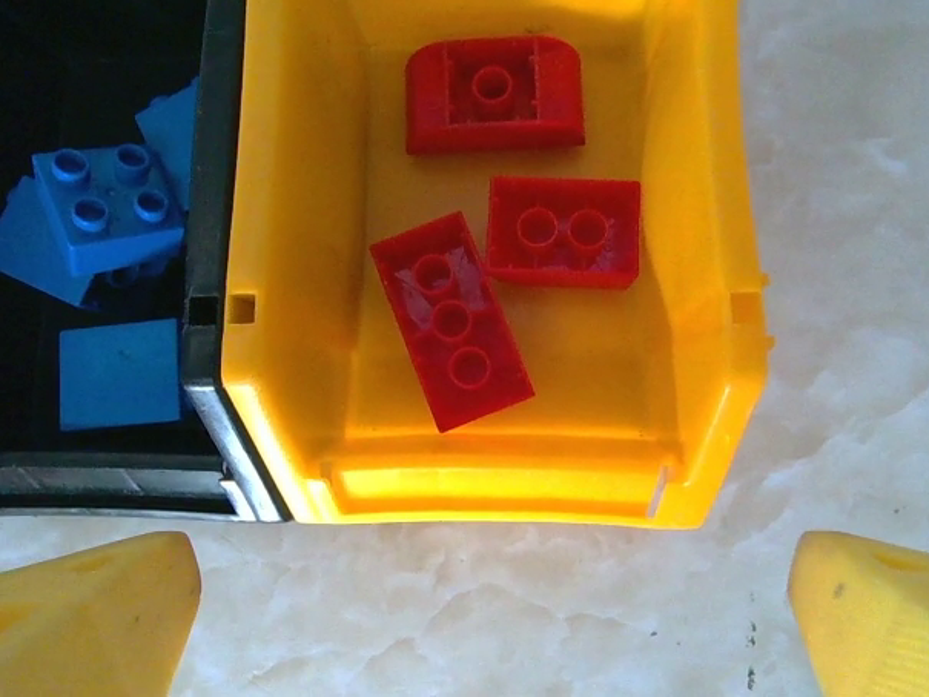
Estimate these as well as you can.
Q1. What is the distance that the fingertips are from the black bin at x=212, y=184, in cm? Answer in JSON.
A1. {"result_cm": 11.0}

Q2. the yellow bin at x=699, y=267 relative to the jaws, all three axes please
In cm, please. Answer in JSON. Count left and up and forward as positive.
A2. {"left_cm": -5.1, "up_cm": 2.3, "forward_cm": 7.3}

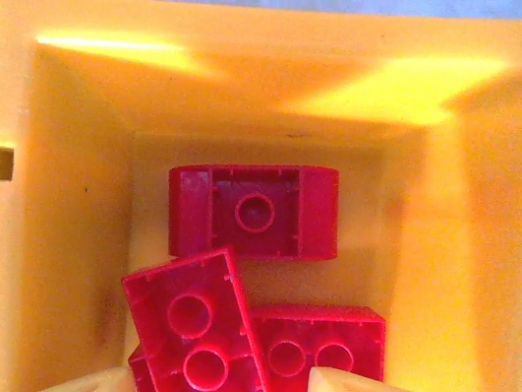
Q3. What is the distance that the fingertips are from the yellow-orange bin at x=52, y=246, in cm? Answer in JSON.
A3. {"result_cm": 5.2}

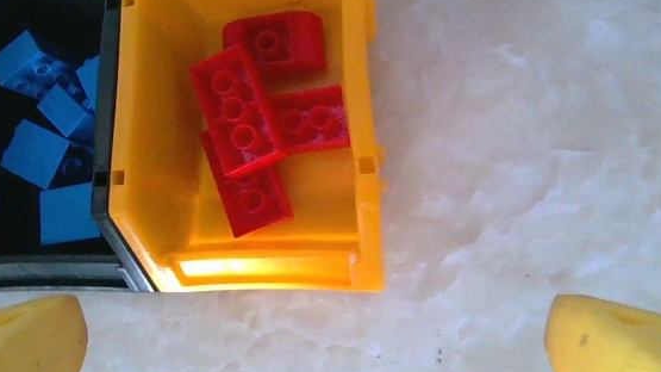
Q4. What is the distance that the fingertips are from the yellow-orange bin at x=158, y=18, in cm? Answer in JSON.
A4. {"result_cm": 20.1}

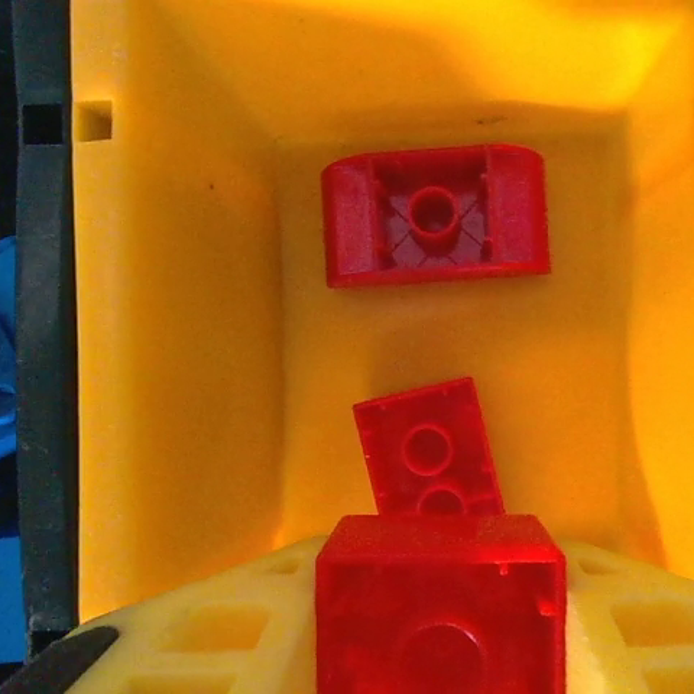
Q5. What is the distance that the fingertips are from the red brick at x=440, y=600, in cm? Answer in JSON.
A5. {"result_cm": 1.9}

